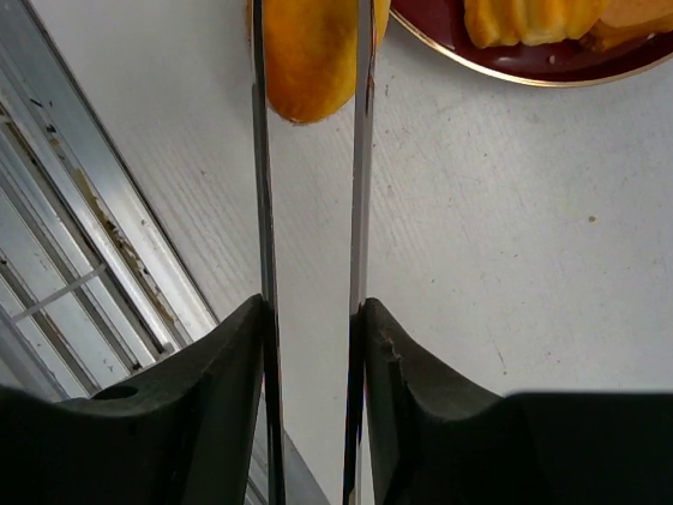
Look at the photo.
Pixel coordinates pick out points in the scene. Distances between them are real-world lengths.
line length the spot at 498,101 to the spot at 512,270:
11 centimetres
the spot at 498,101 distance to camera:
29 centimetres
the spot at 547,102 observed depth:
29 centimetres
